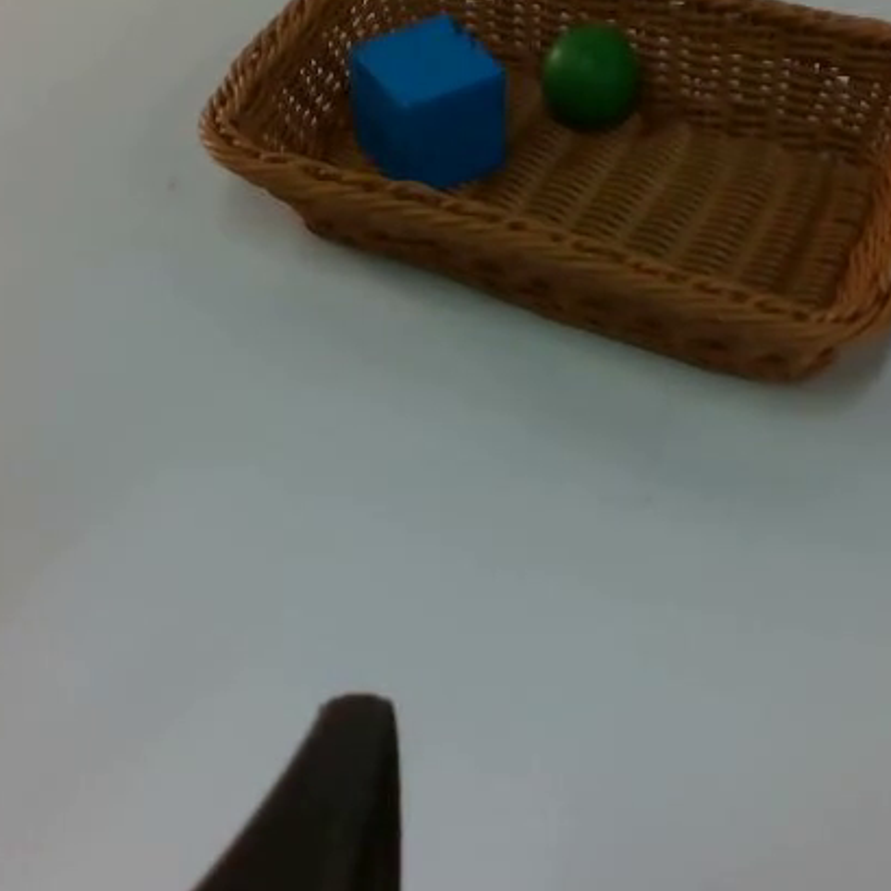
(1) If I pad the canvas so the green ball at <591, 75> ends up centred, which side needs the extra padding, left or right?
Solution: right
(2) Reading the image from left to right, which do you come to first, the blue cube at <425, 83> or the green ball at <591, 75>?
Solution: the blue cube
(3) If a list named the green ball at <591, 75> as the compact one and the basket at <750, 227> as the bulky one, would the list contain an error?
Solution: no
